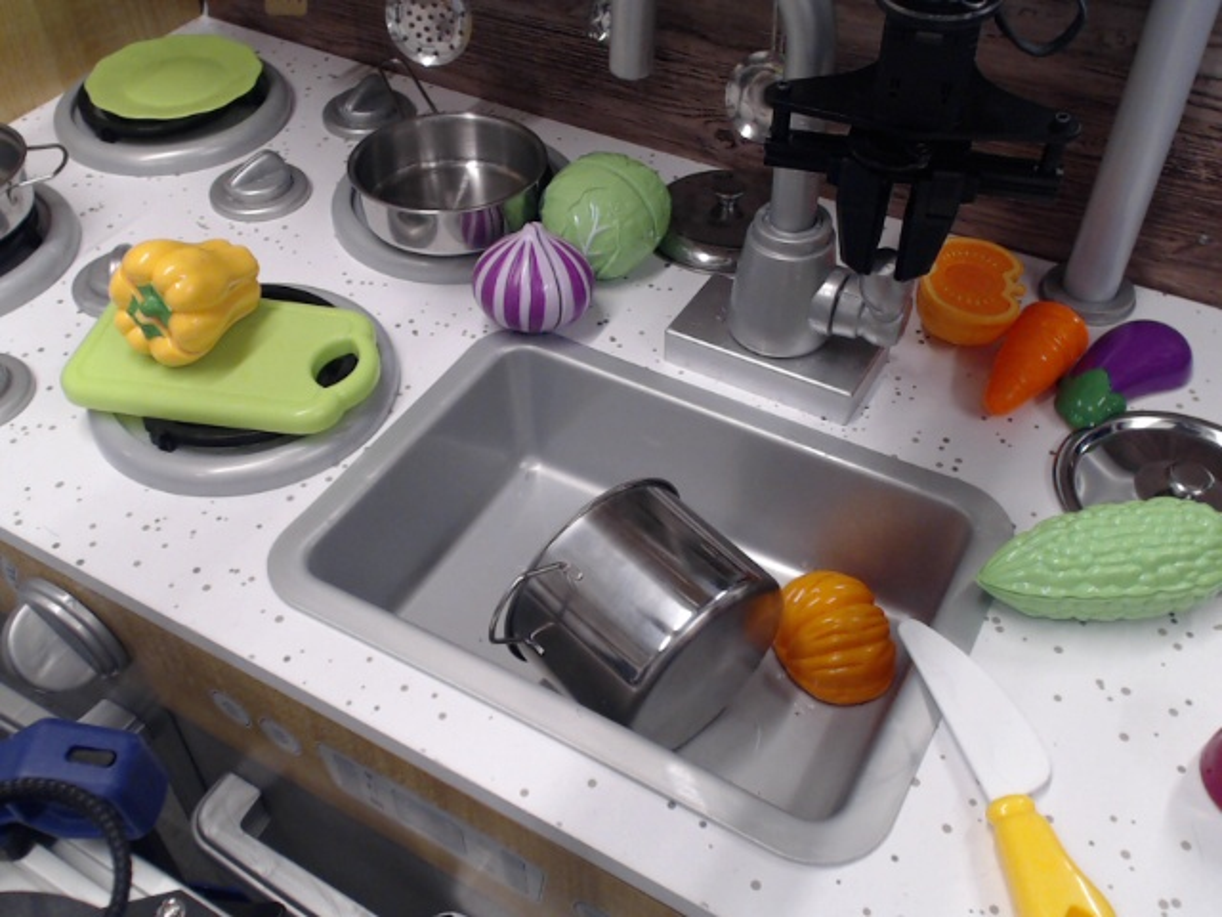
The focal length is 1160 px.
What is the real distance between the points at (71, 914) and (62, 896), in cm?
0.5
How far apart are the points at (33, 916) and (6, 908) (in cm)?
0.7
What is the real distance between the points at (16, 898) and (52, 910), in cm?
0.9
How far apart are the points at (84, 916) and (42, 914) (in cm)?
0.9
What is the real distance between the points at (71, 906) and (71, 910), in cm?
0.1
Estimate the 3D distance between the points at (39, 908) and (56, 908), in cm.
0.4
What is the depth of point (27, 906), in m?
0.26
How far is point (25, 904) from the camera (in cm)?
25.8
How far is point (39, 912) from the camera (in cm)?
25.6
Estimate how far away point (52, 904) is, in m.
0.26
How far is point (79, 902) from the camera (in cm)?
25.8
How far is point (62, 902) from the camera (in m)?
0.26
